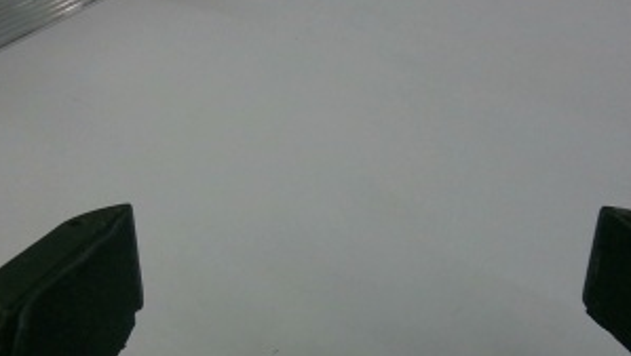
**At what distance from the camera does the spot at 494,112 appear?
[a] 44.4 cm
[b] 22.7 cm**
[b] 22.7 cm

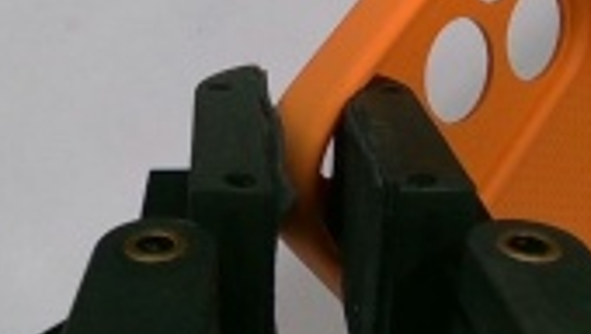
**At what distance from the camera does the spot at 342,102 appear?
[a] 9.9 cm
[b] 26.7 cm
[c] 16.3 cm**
[a] 9.9 cm

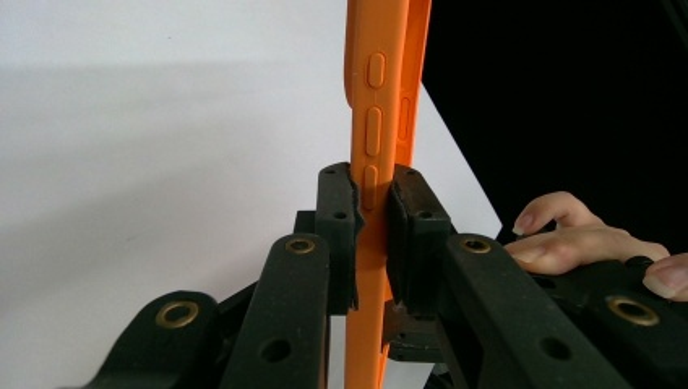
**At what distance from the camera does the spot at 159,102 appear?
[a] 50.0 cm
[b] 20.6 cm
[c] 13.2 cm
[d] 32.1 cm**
[b] 20.6 cm

